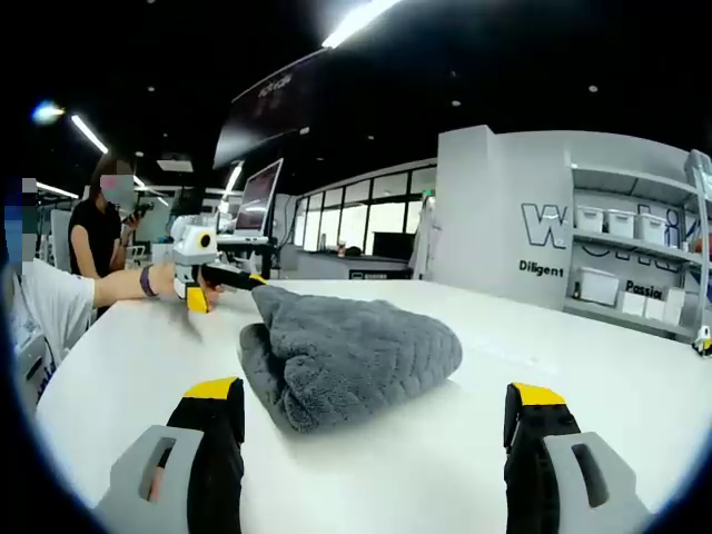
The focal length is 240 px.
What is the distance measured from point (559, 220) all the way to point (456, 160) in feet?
4.71

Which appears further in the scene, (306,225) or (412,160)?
(306,225)

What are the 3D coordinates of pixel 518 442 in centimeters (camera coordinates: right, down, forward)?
(5.8, 6.4, 6.0)

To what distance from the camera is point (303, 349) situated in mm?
157

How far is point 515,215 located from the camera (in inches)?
86.11

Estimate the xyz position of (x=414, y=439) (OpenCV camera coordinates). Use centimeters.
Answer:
(3.4, 12.2, 14.3)

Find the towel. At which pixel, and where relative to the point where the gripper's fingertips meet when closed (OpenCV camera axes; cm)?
(350, 354), offset (-2.4, -0.1, 3.3)

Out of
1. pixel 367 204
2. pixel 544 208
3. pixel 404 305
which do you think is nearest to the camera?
pixel 404 305

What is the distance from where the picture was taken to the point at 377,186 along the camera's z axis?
4710mm

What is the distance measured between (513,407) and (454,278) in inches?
109.00

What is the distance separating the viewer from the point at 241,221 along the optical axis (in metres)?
0.78

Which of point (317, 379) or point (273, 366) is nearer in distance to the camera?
point (317, 379)

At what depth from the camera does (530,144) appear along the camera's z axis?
194.1 cm

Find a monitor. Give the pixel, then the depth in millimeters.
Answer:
[258,203], 670 millimeters

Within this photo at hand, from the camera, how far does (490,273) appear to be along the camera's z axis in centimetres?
241.4

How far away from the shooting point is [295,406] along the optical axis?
12.6 cm

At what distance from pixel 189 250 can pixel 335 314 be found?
28.3 cm

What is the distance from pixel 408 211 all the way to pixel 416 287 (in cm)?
345.1

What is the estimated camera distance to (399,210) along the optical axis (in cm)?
426.6
